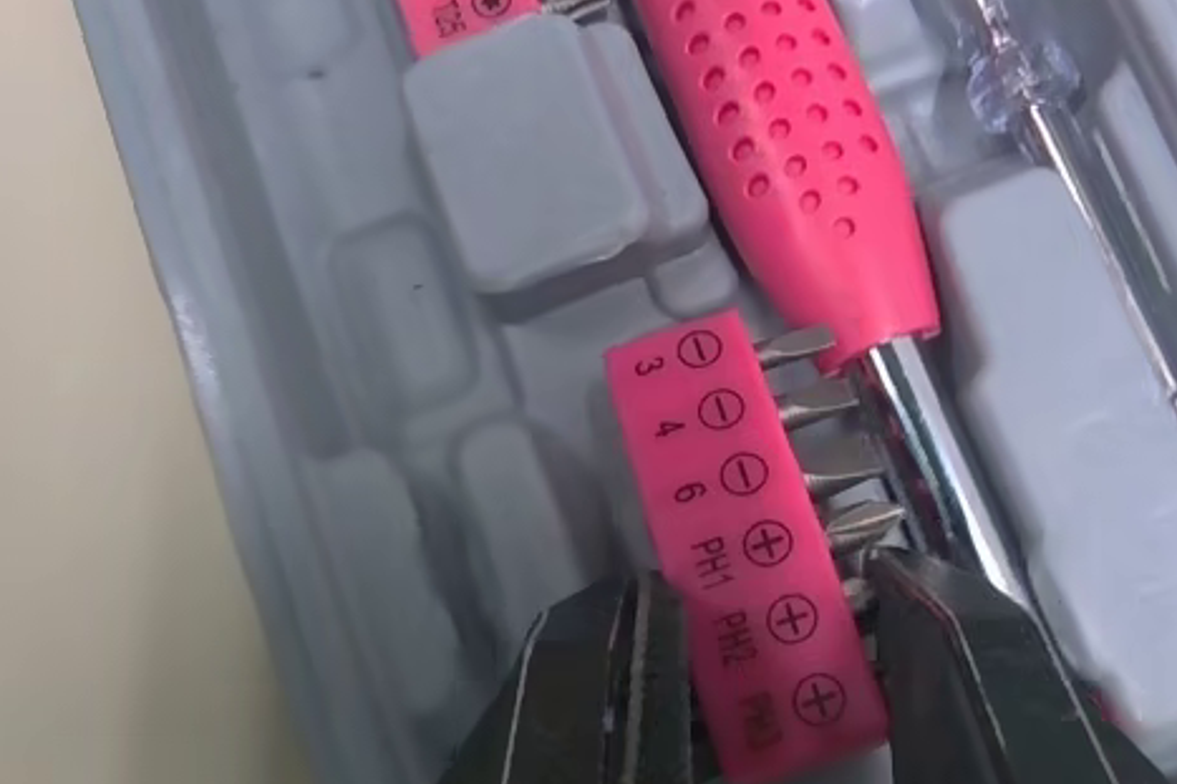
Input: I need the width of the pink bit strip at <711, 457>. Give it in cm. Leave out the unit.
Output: 1.6
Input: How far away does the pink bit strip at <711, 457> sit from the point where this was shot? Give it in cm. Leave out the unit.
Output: 9.8
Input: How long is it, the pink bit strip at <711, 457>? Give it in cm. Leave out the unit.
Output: 4.4
